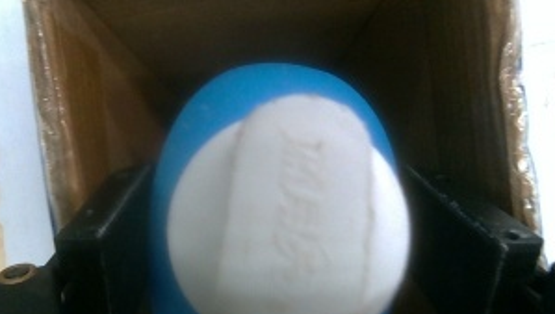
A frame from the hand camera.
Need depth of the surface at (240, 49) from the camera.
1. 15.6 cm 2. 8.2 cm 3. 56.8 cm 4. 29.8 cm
1. 15.6 cm
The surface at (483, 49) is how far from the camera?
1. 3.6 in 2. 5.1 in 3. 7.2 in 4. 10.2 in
1. 3.6 in
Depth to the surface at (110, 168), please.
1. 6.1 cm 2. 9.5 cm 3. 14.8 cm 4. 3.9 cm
2. 9.5 cm
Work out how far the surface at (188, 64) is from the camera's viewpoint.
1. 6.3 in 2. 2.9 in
1. 6.3 in
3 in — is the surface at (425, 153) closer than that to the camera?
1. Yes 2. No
2. No
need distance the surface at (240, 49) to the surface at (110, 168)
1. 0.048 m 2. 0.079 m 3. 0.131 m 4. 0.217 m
2. 0.079 m
